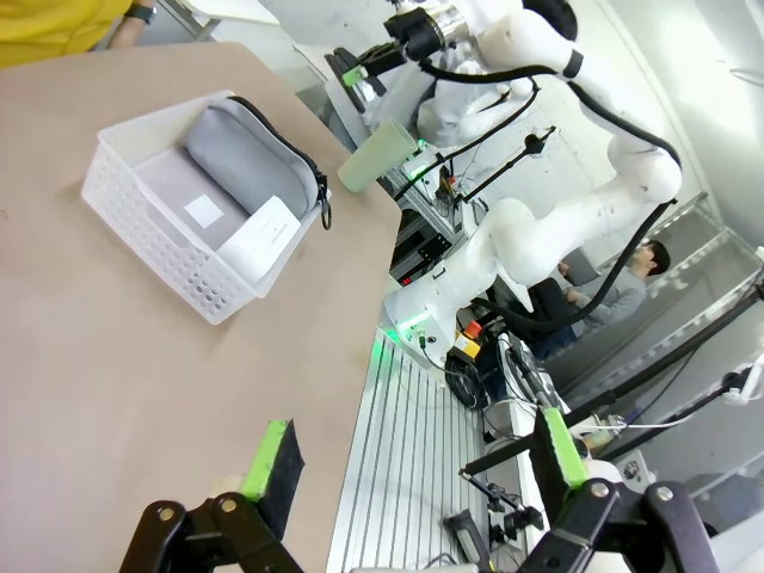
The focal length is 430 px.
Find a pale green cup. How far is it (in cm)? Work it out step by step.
Pixel: (376, 156)
Edge pixels: (347, 189), (407, 130)
Apparent size = sqrt((407 - 347)^2 + (189 - 130)^2) = 84 px
True size ≈ 17.9 cm
Depth = focal length * true size / apparent size = 430 * 17.9 / 84 = 91.6 cm
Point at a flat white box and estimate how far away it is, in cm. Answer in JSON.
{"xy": [260, 233], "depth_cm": 40.1}
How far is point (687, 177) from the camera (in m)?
2.383
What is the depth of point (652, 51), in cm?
188.7
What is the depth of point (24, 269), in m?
0.255
